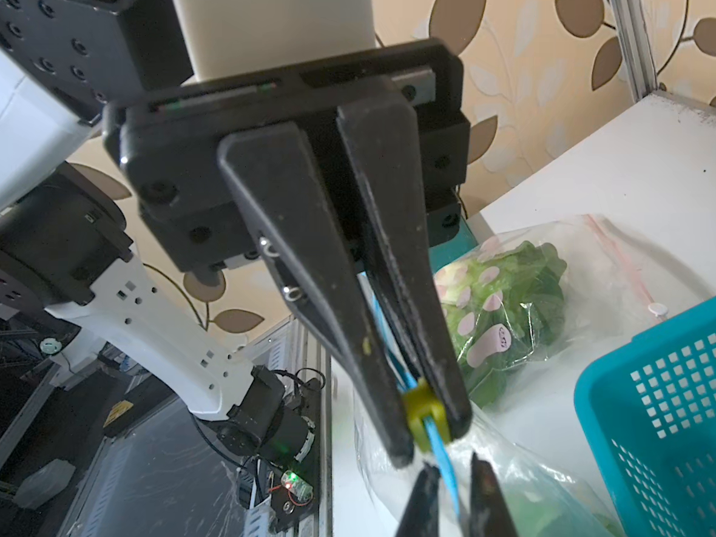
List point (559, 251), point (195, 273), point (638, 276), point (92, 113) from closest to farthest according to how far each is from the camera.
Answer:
point (195, 273)
point (92, 113)
point (638, 276)
point (559, 251)

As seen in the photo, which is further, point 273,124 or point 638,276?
point 638,276

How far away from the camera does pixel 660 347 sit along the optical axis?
272 mm

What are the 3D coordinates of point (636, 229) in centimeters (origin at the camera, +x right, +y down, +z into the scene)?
(36.3, -4.7, 46.8)

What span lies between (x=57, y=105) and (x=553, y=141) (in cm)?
72.1

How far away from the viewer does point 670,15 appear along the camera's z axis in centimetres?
52.8

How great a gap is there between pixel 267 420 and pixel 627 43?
0.80 m

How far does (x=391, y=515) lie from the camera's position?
458 mm

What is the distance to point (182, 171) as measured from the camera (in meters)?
0.12

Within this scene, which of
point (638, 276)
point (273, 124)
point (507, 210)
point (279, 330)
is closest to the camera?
point (273, 124)

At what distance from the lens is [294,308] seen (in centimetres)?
13.1

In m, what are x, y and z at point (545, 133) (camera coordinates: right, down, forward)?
(0.357, -0.241, 0.715)

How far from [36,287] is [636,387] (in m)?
0.48

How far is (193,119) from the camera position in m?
0.11

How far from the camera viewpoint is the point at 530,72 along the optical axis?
2.170 feet

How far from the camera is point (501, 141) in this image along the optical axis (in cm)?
72.2

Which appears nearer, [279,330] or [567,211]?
[567,211]

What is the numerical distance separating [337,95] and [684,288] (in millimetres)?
450

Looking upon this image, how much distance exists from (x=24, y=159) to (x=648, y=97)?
0.80 meters

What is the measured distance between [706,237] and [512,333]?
259 millimetres

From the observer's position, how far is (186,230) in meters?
0.14

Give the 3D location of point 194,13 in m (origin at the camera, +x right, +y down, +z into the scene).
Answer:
(-0.039, -0.060, 0.112)

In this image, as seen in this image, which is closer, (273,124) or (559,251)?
(273,124)
